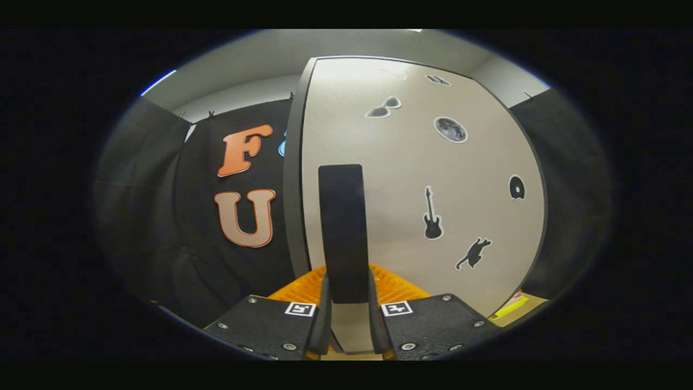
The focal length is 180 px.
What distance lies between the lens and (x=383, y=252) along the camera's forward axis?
16.4 cm

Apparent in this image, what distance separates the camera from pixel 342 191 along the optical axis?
0.397 ft

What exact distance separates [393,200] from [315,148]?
0.105m

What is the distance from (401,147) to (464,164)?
88 millimetres

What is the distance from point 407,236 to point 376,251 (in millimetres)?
37

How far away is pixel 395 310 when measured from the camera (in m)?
0.064

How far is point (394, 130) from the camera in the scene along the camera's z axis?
0.185 m

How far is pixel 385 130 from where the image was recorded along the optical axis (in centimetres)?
18.6

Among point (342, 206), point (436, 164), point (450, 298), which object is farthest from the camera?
point (436, 164)

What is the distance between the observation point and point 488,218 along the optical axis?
16.9cm

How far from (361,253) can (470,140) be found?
22.2cm

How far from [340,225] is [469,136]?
0.747ft

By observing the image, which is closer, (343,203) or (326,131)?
(343,203)

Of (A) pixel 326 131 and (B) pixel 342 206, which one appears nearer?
(B) pixel 342 206

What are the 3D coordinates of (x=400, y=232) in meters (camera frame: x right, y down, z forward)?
(0.054, 0.039, 0.167)

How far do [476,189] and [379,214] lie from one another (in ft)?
0.443

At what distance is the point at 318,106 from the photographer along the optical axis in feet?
0.625

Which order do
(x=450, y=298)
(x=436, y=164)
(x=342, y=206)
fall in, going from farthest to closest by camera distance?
(x=436, y=164) > (x=342, y=206) > (x=450, y=298)

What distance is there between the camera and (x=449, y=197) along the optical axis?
17.0cm

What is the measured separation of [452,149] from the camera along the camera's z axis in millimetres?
179

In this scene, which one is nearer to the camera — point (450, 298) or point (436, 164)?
point (450, 298)

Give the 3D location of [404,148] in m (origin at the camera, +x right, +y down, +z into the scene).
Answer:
(0.064, -0.066, 0.180)

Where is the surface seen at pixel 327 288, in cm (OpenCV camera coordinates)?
(-1.4, 6.8, 10.1)
